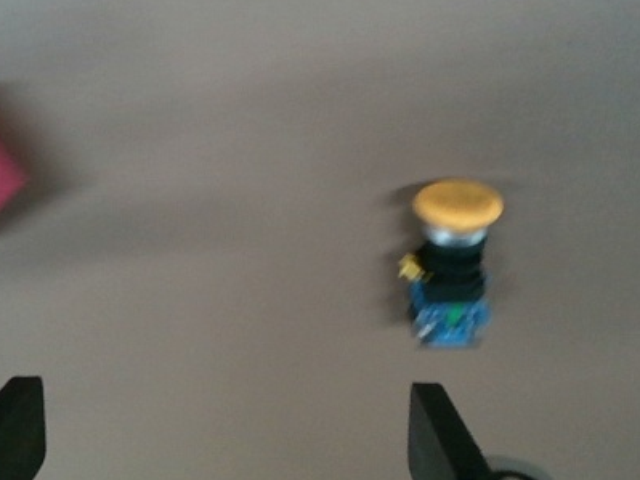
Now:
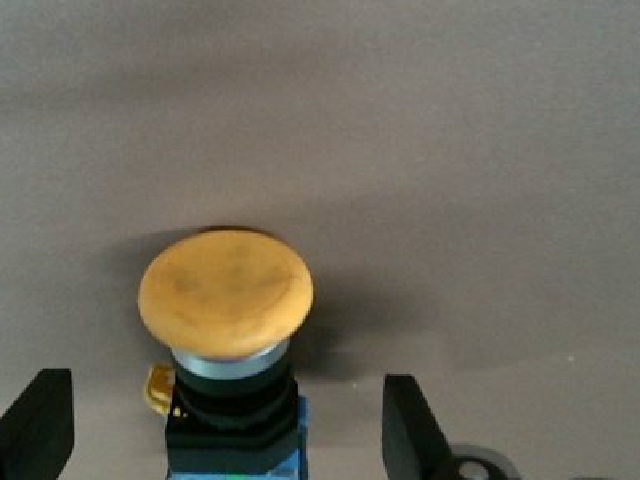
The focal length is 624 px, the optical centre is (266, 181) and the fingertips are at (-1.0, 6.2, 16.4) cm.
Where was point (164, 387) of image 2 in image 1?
[408, 265]
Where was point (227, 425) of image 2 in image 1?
[452, 276]
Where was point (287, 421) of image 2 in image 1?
[482, 278]
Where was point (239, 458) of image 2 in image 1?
[457, 296]
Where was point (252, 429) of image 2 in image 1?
[465, 279]
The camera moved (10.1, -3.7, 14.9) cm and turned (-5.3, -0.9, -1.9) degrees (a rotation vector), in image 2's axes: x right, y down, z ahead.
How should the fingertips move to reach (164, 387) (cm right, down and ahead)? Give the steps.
In image 1: (408, 265)
Lens distortion: small
Corrected for the turn = (408, 265) rotated by (5.3, 0.9, 1.9) degrees = (415, 212)
Disparity in x = 415 - 164 = 251 px
Pixels from centre = 415 - 266 = 149 px
Depth = (focal length * move right - pixels from centre * move ahead) / disparity = (624 * 10.1 - 149 * 14.9) / 251 = (6302.4 - 2220.1) / 251 = 4082.3 / 251 = 16.3 cm
Right of the camera = (x - centre x) * depth / focal length = (164 - 266) * 16.3 / 624 = -2.7 cm
Down from the camera = (y - centre y) * depth / focal length = (387 - 181) * 16.3 / 624 = 5.4 cm
Offset = (right, down, depth) - fingertips = (-2.7, 5.4, 16.3) - (-1.0, 6.2, 16.4) = (-1.7, -0.8, -0.1) cm
Would the fingertips close on that exact spot? yes
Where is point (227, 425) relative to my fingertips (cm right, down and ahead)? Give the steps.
In image 1: (452, 276)
Lens distortion: small
Corrected for the turn = (452, 276) rotated by (5.3, 0.9, 1.9) degrees = (458, 224)
Disparity in x = 458 - 227 = 231 px
Pixels from centre = 458 - 266 = 192 px
Depth = (focal length * move right - pixels from centre * move ahead) / disparity = (624 * 10.1 - 192 * 14.9) / 231 = (6302.4 - 2860.8) / 231 = 3441.6 / 231 = 14.9 cm
Right of the camera = (x - centre x) * depth / focal length = (227 - 266) * 14.9 / 624 = -0.9 cm
Down from the camera = (y - centre y) * depth / focal length = (425 - 181) * 14.9 / 624 = 5.8 cm
Offset = (right, down, depth) - fingertips = (-0.9, 5.8, 14.9) - (-1.0, 6.2, 16.4) = (0.1, -0.4, -1.5) cm
Would the fingertips close on that exact spot? yes
